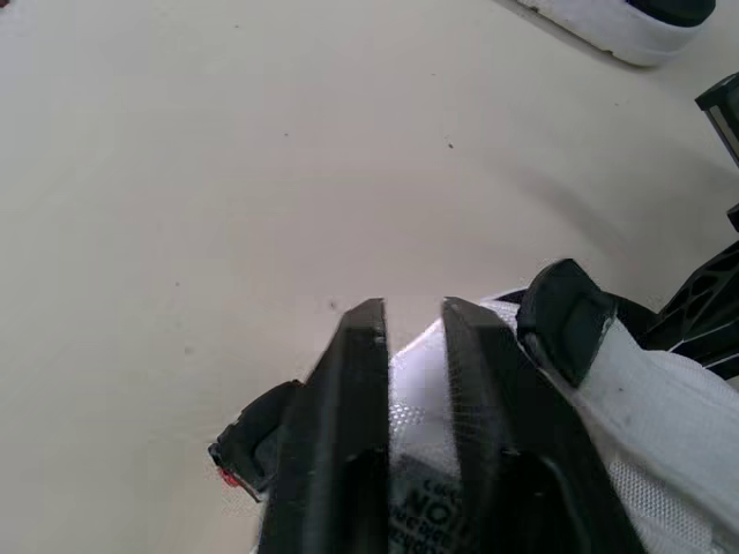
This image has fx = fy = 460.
real distance point (440, 412) to point (694, 308): 10 cm
real distance point (241, 485) to point (335, 360): 5 cm
real distance point (259, 321) to point (517, 209): 11 cm
range to point (517, 209): 17 cm
